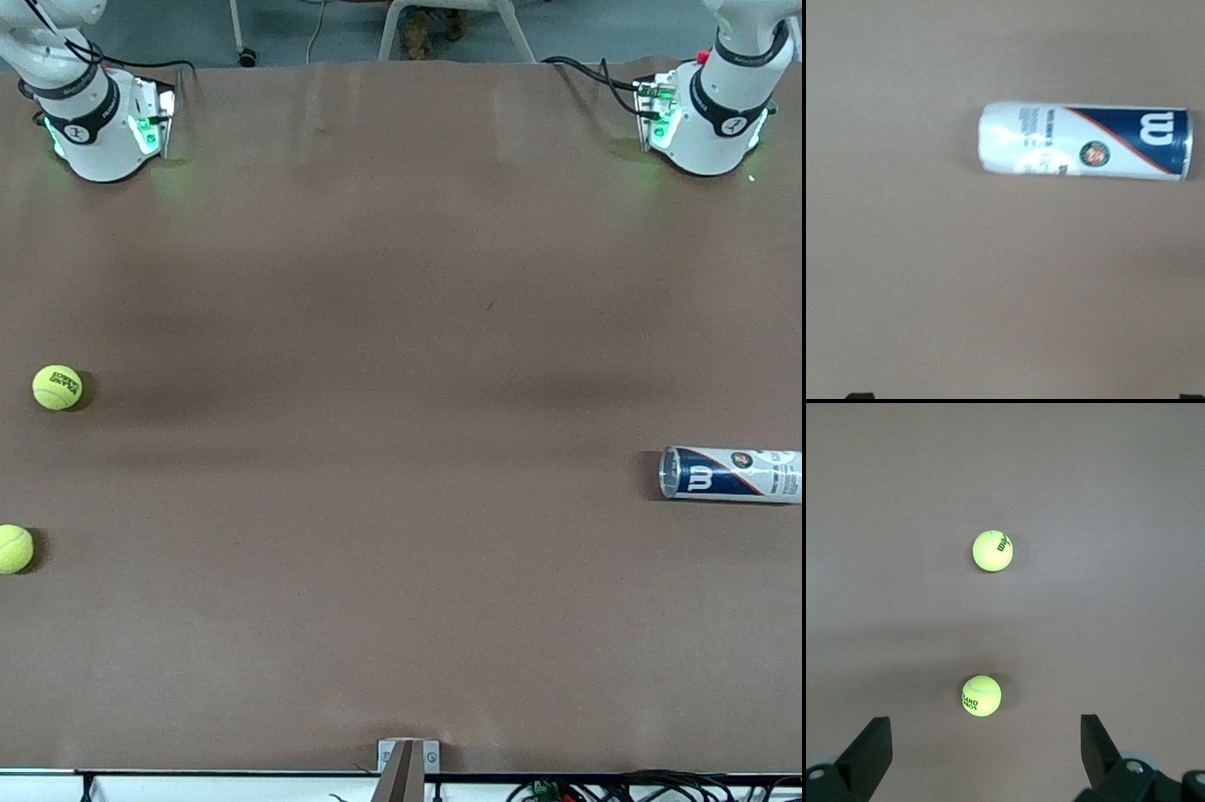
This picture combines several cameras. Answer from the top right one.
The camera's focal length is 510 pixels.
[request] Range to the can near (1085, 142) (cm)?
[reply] 49.8 cm
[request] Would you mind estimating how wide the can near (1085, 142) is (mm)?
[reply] 69 mm
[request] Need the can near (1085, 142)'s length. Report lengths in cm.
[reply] 21.3 cm
